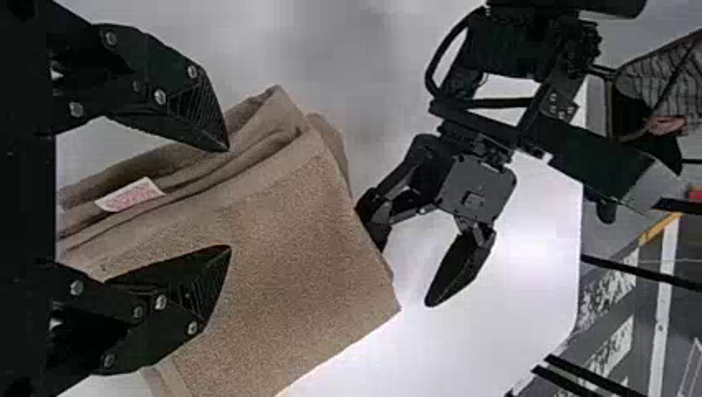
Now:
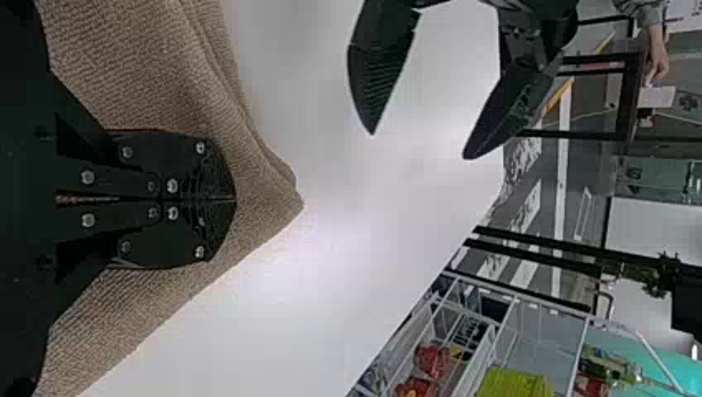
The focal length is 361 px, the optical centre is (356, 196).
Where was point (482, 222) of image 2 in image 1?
[555, 351]
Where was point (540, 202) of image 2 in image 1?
[632, 341]
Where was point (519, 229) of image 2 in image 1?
[600, 367]
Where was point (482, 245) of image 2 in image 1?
[553, 377]
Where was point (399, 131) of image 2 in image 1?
hidden
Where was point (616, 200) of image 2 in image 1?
out of view
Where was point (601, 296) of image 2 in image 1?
out of view
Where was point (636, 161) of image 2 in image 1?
out of view
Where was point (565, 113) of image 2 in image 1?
[669, 251]
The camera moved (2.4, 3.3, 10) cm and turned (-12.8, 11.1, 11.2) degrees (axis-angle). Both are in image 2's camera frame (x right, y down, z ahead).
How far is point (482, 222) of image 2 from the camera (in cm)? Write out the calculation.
In image 1: (555, 351)
Lens distortion: small
Without the rotation = (555, 351) rotated by (12.8, -11.1, -11.2) degrees = (479, 225)
Shift in x = 479 − 482 = -3 px, too small to triangulate
Depth ≈ 286.0 cm
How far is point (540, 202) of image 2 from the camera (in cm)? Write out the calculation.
In image 1: (632, 341)
Lens distortion: small
Without the rotation = (632, 341) rotated by (12.8, -11.1, -11.2) degrees = (537, 203)
Shift in x = 537 − 540 = -3 px, too small to triangulate
Depth ≈ 410.5 cm
